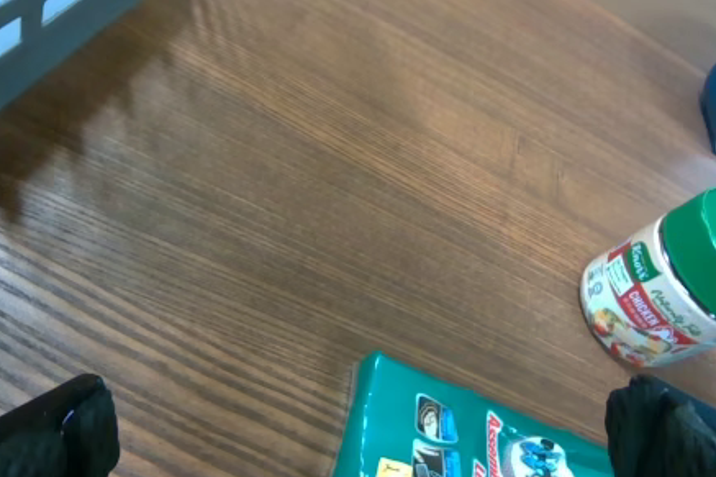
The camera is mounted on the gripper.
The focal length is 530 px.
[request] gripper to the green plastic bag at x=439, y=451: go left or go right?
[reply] right
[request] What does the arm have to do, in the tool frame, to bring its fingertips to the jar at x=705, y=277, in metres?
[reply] The TCP reaches the jar at x=705, y=277 after a tool-frame translation of 0.151 m to the right, 0.058 m down and 0.130 m forward.
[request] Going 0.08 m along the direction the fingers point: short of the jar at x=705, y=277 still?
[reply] yep
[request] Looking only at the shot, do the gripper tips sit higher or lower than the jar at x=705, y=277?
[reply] In the shot, the gripper tips appear lower than the jar at x=705, y=277.
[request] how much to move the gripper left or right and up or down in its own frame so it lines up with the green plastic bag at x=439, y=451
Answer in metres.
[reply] Go 0.027 m to the right and 0.095 m down.
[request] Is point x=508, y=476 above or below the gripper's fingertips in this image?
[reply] In the image, point x=508, y=476 is below the gripper's fingertips.
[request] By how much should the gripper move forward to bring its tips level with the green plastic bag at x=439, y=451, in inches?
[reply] Looks like 2.7 in.
